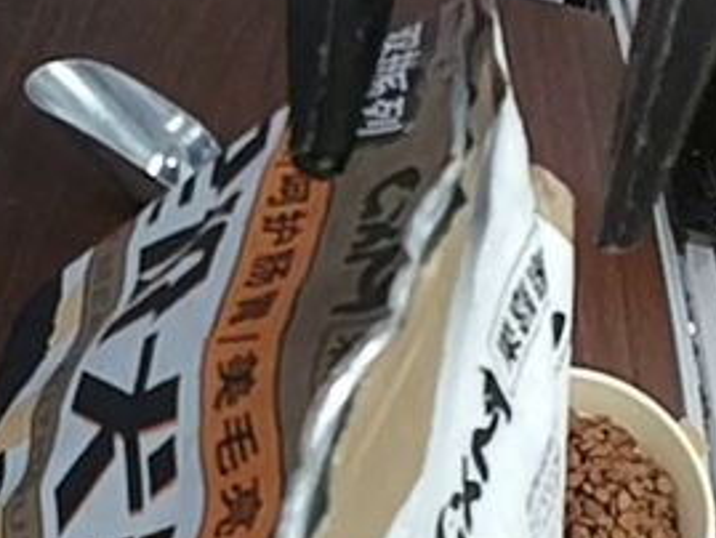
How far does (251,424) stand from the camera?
0.152m

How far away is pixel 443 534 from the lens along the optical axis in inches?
5.23

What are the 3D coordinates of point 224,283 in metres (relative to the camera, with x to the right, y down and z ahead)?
(-0.028, 0.003, 0.185)

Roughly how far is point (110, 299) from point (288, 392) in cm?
9.9

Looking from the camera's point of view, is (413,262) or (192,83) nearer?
(413,262)

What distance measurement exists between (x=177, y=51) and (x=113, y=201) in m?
0.140

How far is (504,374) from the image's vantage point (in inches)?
6.29

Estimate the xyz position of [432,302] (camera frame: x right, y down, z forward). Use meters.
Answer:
(0.009, 0.004, 0.114)

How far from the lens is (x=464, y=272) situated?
5.21 inches

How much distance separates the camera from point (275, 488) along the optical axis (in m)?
0.140

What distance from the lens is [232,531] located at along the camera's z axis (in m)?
0.141

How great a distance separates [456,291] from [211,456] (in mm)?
57

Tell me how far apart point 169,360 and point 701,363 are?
404 millimetres

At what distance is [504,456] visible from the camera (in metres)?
0.156

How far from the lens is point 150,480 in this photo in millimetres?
164

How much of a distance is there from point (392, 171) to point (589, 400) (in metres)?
0.281

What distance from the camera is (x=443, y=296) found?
11.9 centimetres

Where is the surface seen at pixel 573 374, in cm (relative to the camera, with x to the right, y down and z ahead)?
(10.0, 4.8, 40.5)

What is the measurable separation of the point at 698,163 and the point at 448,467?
0.515 meters

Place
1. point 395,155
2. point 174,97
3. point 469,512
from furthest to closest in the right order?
point 174,97 → point 395,155 → point 469,512

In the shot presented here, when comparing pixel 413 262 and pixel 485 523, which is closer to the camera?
pixel 413 262

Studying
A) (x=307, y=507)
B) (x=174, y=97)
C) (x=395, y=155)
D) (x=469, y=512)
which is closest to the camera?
(x=307, y=507)

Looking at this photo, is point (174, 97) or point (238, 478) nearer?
point (238, 478)
